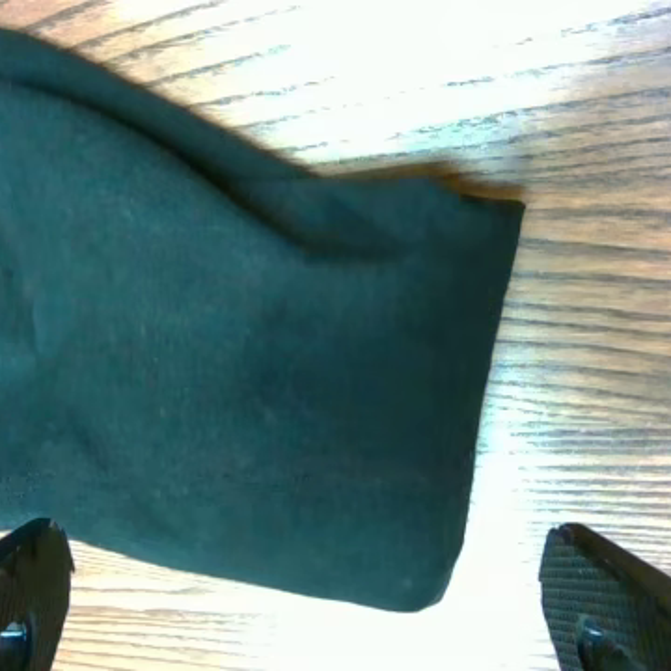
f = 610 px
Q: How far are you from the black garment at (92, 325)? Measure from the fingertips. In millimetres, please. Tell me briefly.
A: 126 mm in a straight line.
